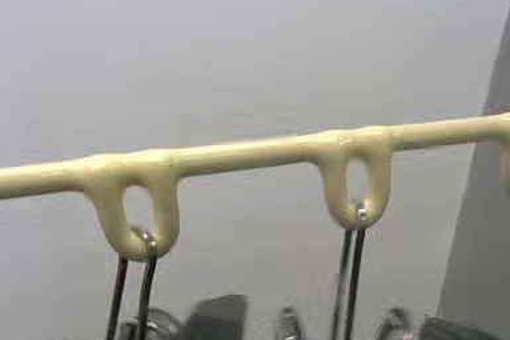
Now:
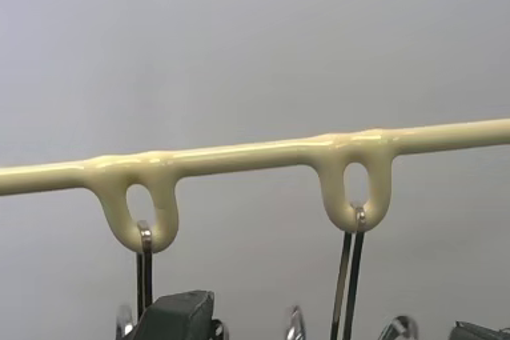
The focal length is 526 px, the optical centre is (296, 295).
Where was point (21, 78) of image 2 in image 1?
out of view
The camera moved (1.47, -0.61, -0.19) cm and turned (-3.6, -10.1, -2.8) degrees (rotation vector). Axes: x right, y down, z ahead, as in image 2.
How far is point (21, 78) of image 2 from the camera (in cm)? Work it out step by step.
Match in image 1: out of view, so can't triangulate
Estimated depth ≈ 60.5 cm
